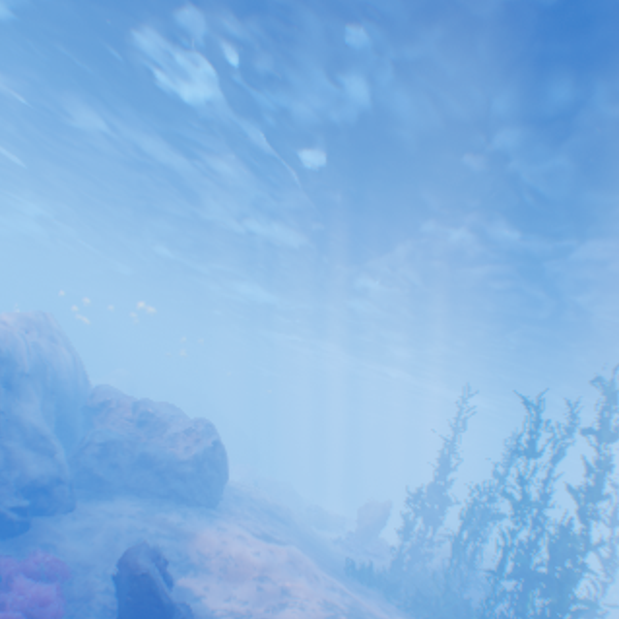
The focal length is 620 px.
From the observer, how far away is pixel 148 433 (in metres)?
20.9

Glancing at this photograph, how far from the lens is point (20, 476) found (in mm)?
15151

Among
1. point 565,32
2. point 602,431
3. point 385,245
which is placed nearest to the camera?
point 565,32

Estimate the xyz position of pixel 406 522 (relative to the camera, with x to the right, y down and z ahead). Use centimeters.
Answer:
(348, 778, 2184)

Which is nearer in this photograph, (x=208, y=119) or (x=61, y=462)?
(x=61, y=462)

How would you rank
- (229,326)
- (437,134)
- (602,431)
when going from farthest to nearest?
(229,326) > (437,134) > (602,431)

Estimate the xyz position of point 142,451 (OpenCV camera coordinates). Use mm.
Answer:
(-5395, 4583, 19109)

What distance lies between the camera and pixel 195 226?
32005 mm

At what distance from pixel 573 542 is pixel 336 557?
36.0 ft

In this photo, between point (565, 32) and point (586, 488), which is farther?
point (586, 488)

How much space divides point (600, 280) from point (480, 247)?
424cm

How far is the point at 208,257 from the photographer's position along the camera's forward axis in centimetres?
3665

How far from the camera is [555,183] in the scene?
60.5 feet

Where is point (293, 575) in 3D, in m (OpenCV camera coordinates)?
(-0.39, 6.71, 14.76)

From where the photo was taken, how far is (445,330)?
116ft

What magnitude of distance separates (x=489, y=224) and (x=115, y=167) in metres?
15.9

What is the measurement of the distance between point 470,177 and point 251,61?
7030 millimetres

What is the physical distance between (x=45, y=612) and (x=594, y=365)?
95.8ft

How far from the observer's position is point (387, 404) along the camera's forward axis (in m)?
71.3

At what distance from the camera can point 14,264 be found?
62963 millimetres

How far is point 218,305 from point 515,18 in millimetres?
37528

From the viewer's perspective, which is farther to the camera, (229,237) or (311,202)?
(229,237)

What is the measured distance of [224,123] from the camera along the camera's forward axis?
21098 millimetres
